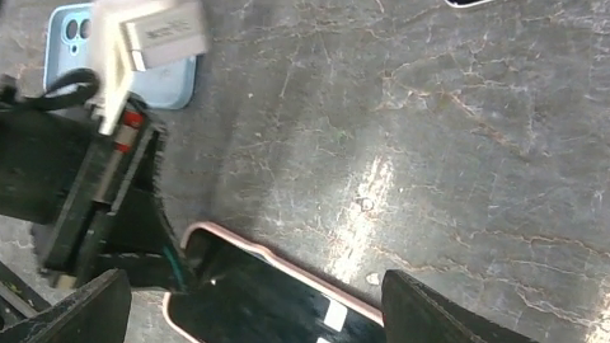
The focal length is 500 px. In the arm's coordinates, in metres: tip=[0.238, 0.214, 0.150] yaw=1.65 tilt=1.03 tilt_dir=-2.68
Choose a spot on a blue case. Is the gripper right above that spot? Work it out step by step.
Blue case: at (164, 87)
Going straight down, the gripper lands at: (392, 263)
Gap right in the image ≈ -0.158 m
Gap up in the image ≈ 0.121 m
Image right, in the arm's axes = (cos(yaw), sin(yaw)) = (cos(1.65), sin(1.65)) = (-0.079, 0.997)
Image up, in the arm's axes = (-sin(yaw), cos(yaw)) = (-0.997, -0.079)
Move = gap right × image right + gap up × image up = -0.158 × (-0.079, 0.997) + 0.121 × (-0.997, -0.079) = (-0.108, -0.167) m
Target = tip + move = (0.238, 0.214) + (-0.108, -0.167) = (0.130, 0.047) m
Distance to move = √((-0.108)² + (-0.167)²) = 0.199 m
Lined up (within 0.02 m)? 0.199 ≥ 0.02, so no
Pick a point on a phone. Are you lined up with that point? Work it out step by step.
Phone: at (299, 338)
Going straight down, the gripper lands at: (392, 263)
Gap right in the image ≈ -0.054 m
Gap up in the image ≈ -0.044 m
Image right, in the arm's axes = (cos(yaw), sin(yaw)) = (cos(1.65), sin(1.65)) = (-0.079, 0.997)
Image up, in the arm's axes = (-sin(yaw), cos(yaw)) = (-0.997, -0.079)
Move = gap right × image right + gap up × image up = -0.054 × (-0.079, 0.997) + (-0.044) × (-0.997, -0.079) = (0.048, -0.050) m
Target = tip + move = (0.238, 0.214) + (0.048, -0.050) = (0.286, 0.164) m
Distance to move = √(0.048² + (-0.050)²) = 0.069 m
Lined up (within 0.02 m)? 0.069 ≥ 0.02, so no
